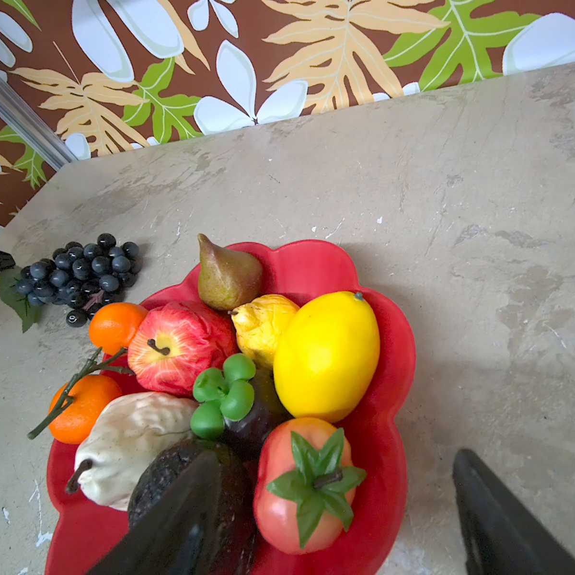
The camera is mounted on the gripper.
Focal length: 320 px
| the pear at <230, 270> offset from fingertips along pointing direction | 16.4 centimeters. |
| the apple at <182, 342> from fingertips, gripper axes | 10.2 centimeters to the left / 4.5 centimeters down / 12.2 centimeters forward. |
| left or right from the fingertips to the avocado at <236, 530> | Left. |
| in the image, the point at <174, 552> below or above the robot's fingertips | Below. |
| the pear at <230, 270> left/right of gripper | Left. |
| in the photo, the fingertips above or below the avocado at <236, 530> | Above. |
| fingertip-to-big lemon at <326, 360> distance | 9.2 centimeters. |
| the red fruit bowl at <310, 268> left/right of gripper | Left. |
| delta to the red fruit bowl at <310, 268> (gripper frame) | 1.6 centimeters to the left / 2.0 centimeters down / 18.2 centimeters forward. |
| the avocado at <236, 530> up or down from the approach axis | Down. |
